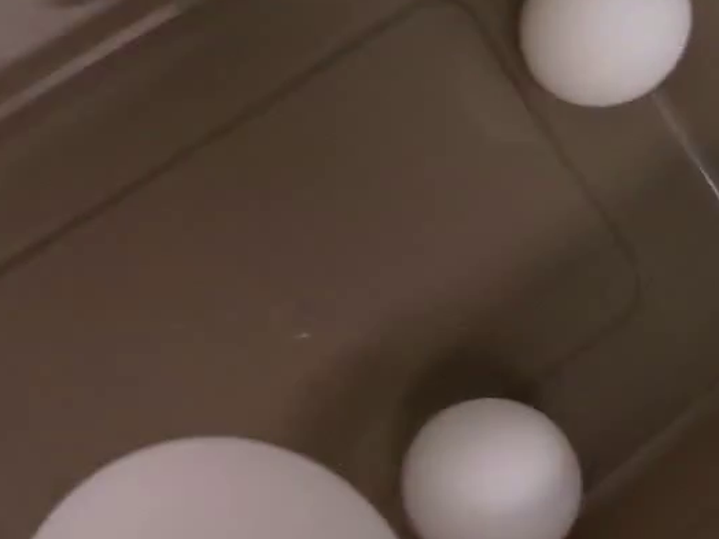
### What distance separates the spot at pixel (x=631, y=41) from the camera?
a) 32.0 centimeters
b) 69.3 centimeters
a

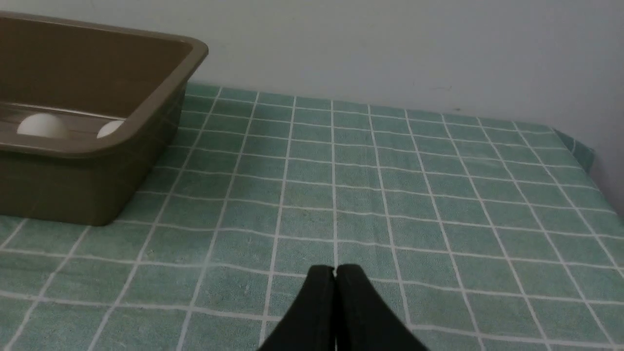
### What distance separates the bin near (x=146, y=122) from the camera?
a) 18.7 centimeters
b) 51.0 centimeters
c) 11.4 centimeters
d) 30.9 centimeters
d

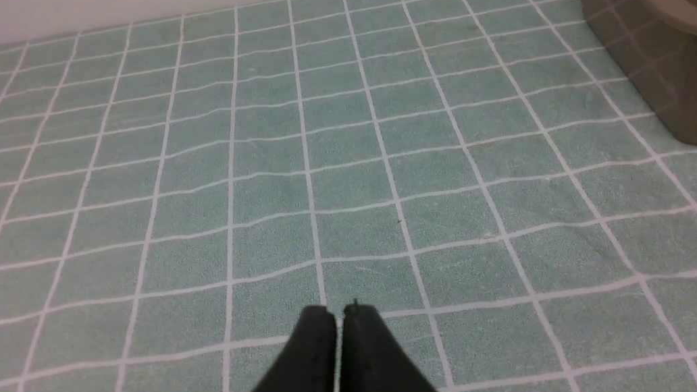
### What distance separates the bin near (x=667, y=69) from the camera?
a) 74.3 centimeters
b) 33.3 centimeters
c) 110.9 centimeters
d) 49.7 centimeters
b

